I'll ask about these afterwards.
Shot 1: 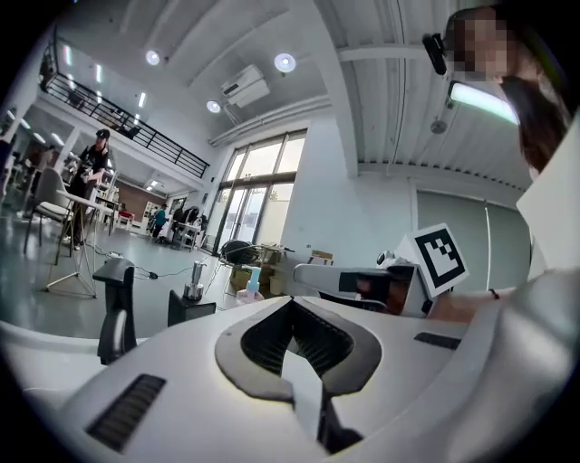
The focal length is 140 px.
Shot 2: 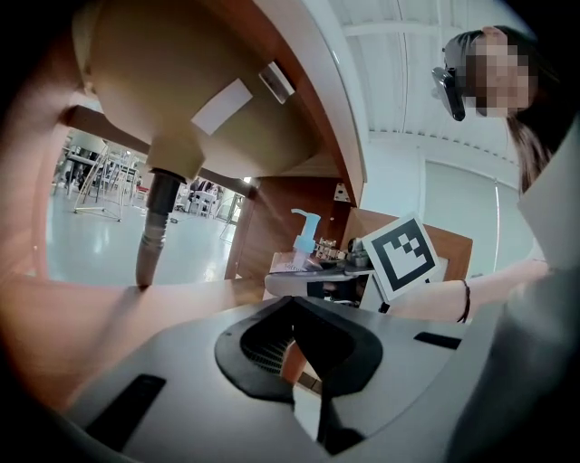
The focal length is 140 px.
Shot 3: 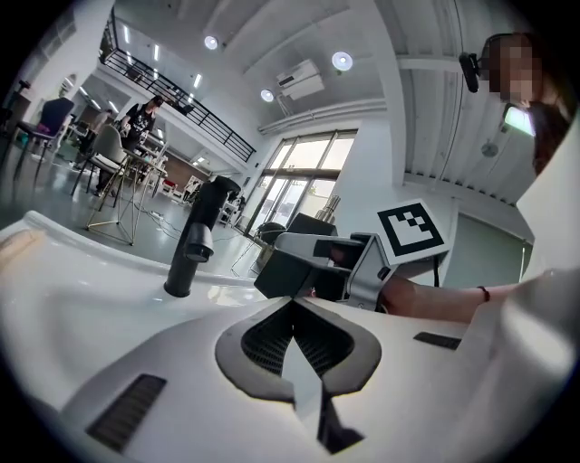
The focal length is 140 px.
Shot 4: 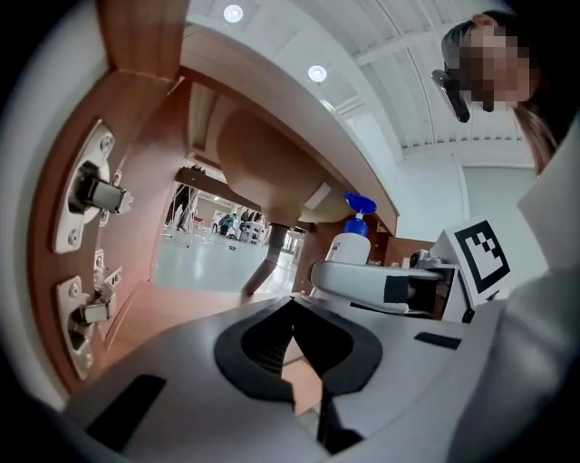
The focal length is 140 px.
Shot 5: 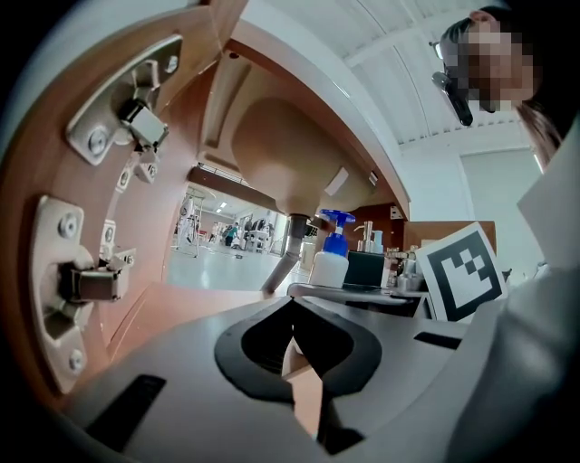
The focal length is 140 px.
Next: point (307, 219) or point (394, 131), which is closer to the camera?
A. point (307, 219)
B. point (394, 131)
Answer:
A
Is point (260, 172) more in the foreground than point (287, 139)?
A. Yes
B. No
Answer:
B
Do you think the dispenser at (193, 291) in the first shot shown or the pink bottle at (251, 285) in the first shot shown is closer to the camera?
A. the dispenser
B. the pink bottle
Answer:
A
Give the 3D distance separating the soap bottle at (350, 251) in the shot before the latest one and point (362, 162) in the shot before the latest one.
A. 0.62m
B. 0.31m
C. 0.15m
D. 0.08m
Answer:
C
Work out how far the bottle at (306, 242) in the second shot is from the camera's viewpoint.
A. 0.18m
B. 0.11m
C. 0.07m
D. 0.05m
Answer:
A
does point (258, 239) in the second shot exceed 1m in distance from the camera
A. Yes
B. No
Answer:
B
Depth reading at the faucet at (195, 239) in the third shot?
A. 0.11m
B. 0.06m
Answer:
A
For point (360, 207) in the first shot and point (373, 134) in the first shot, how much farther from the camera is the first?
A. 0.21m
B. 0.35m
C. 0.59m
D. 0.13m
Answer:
C
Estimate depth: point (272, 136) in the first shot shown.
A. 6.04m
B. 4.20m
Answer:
B
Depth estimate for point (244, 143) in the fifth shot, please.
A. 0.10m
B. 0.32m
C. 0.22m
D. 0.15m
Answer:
C
